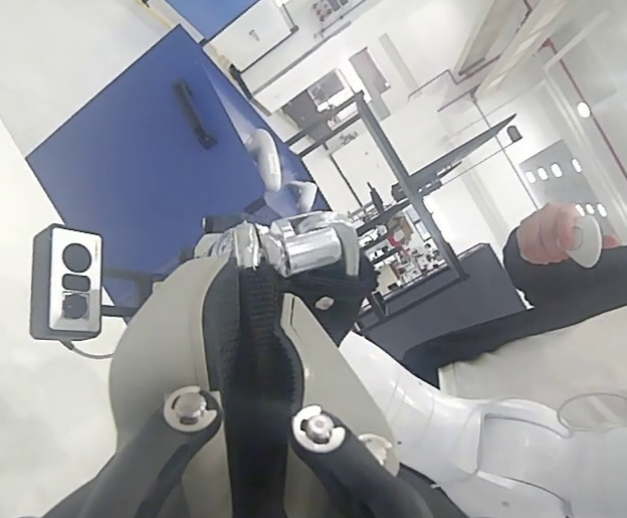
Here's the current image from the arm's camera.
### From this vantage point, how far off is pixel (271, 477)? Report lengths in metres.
0.11 metres

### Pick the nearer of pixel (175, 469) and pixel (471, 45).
pixel (175, 469)

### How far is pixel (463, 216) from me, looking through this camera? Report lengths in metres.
6.34 metres

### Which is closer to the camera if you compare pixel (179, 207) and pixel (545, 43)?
pixel (179, 207)

